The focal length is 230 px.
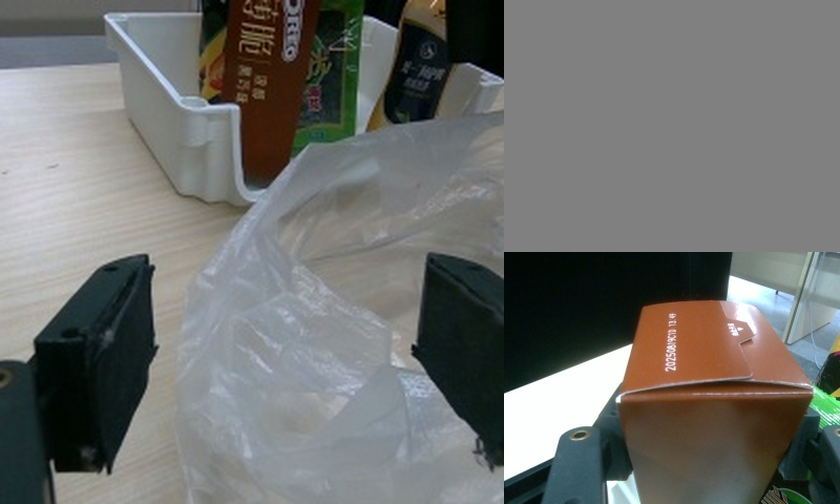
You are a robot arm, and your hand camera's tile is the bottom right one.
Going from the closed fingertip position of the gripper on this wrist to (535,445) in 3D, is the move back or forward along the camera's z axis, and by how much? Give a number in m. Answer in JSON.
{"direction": "forward", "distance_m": 0.173}

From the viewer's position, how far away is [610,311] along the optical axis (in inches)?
45.44

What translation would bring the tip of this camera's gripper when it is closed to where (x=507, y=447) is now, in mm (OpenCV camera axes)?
(-215, 78, 173)

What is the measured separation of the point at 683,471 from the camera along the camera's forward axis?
0.262 feet

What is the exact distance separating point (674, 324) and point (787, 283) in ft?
5.209

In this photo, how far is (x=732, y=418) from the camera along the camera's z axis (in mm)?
64

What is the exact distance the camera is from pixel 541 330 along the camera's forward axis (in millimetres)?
1007

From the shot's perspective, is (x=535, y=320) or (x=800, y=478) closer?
(x=800, y=478)

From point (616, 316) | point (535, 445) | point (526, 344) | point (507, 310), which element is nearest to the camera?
point (535, 445)

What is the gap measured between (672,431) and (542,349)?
115.9 centimetres

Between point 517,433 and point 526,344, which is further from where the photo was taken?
point 526,344

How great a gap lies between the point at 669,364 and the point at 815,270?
1.520 meters

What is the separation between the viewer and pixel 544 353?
1.065 metres

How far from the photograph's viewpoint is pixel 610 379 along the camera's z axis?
1.235ft

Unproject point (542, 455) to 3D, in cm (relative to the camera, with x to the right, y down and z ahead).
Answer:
(-15.5, 9.2, 27.4)

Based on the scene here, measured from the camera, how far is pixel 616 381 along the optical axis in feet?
1.217

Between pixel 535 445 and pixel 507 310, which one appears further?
pixel 507 310

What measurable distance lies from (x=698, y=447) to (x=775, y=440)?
2.4cm

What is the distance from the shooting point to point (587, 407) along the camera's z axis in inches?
12.97

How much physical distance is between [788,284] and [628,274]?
97.6 cm

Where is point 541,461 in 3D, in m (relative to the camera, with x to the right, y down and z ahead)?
(-0.153, 0.098, 0.268)

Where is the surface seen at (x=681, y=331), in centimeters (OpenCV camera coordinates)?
(0.4, -1.7, 8.3)

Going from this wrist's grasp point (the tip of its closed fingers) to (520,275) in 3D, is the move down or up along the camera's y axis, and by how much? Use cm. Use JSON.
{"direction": "up", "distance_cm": 39.5}

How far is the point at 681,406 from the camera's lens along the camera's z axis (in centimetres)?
6.1

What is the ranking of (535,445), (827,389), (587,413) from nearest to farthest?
(827,389) < (535,445) < (587,413)

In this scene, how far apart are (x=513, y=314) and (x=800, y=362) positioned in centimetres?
152.6

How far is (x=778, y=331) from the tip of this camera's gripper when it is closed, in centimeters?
180.8
